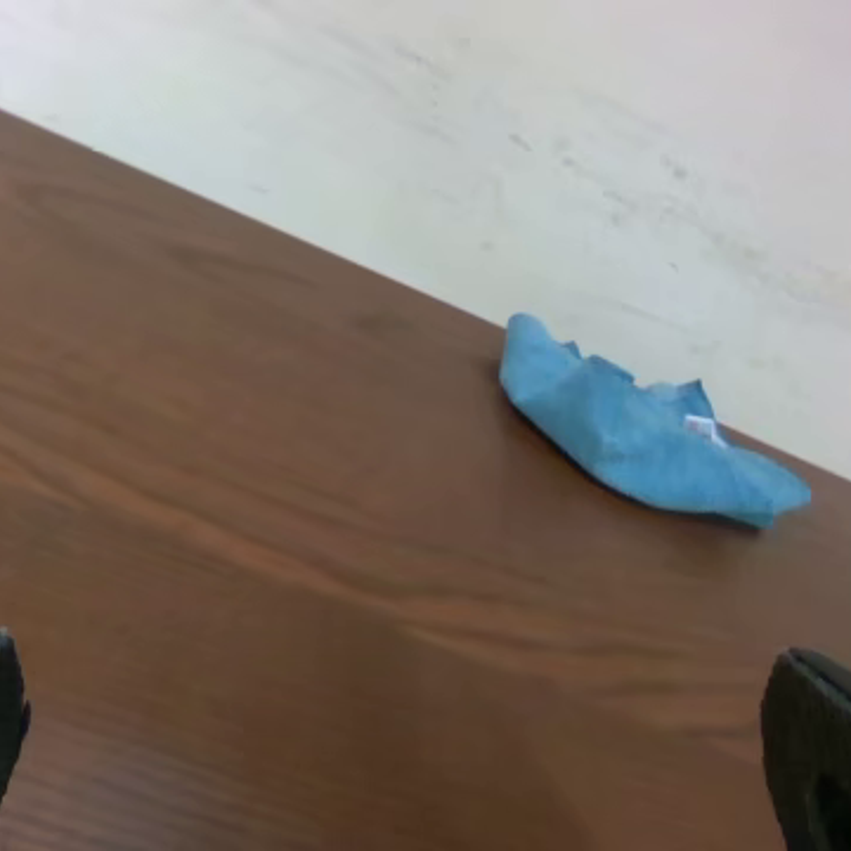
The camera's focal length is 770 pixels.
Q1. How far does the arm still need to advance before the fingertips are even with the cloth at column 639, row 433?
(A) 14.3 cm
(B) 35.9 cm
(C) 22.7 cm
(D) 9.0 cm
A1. B

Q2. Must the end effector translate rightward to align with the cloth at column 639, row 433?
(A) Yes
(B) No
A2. A

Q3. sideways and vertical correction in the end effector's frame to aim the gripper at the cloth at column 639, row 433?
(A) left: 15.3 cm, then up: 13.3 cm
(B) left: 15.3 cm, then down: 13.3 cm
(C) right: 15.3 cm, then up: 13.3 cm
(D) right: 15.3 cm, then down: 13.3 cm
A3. D

